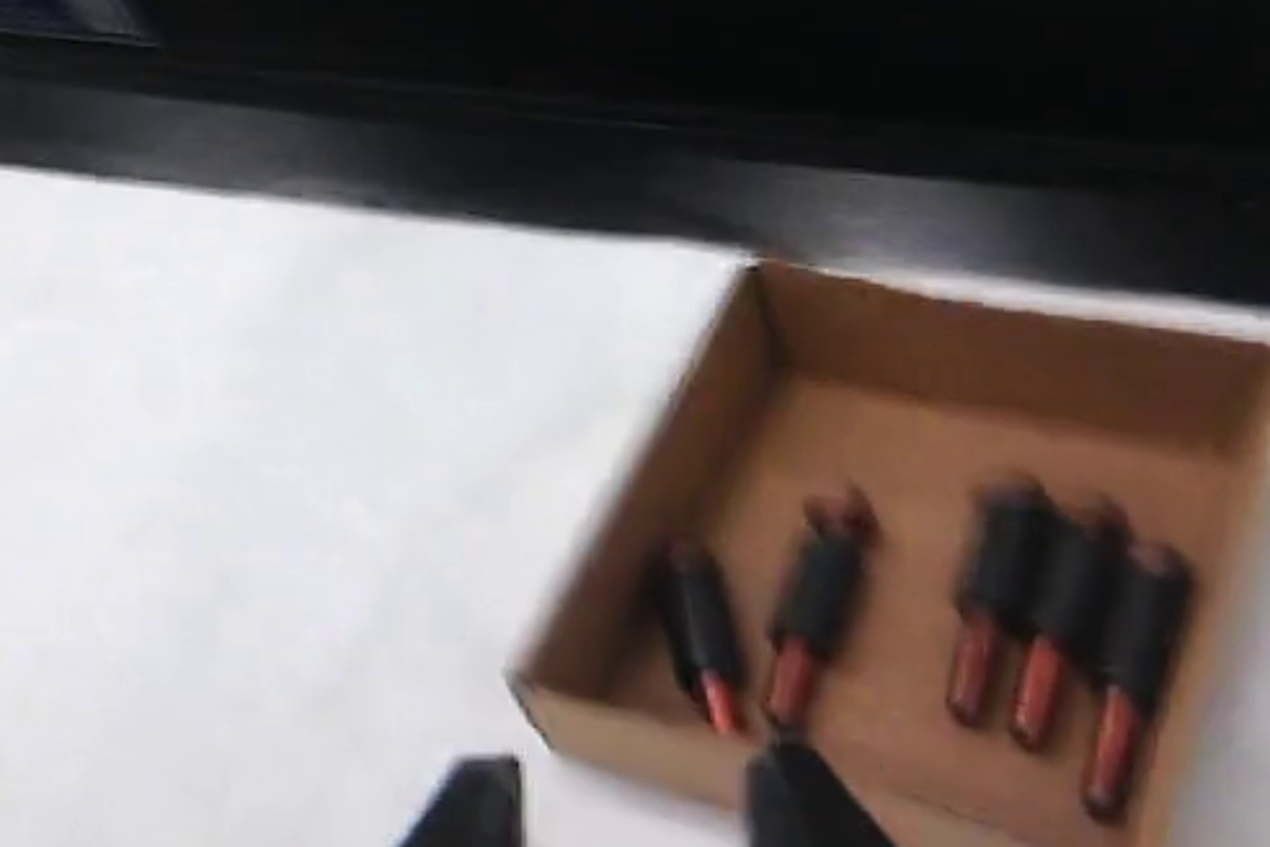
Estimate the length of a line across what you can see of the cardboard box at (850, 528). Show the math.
Real span ≈ 17.7 cm
Edges: (640, 457), (1217, 652)
Span in the image = √((1217 − 640)² + (652 − 457)²) = 609 px
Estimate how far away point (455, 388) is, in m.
0.529
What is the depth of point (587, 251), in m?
0.567
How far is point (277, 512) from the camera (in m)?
0.503
